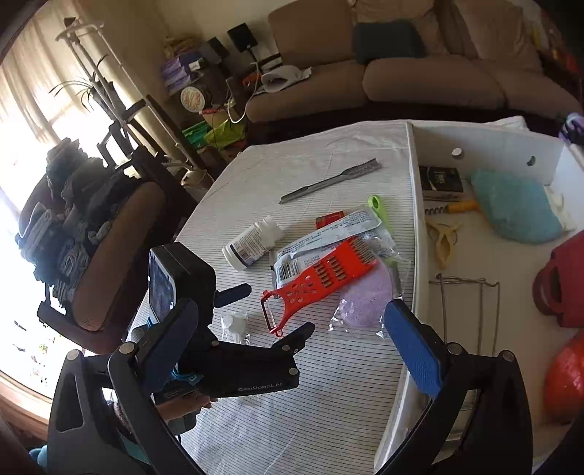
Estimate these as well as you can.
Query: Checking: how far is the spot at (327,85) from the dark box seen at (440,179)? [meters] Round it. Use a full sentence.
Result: The 3D distance between the spot at (327,85) and the dark box seen at (440,179) comes to 0.79 m.
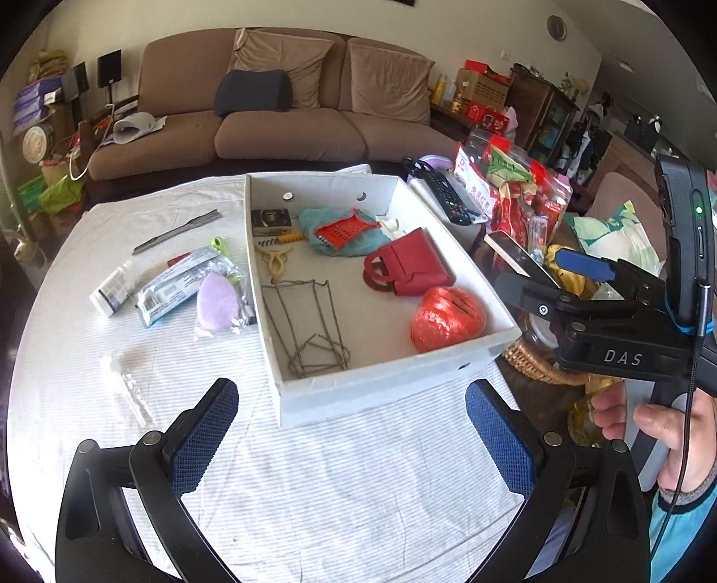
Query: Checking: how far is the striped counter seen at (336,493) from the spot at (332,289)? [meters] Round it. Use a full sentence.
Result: The 3D distance between the striped counter seen at (336,493) and the spot at (332,289) comes to 0.29 m.
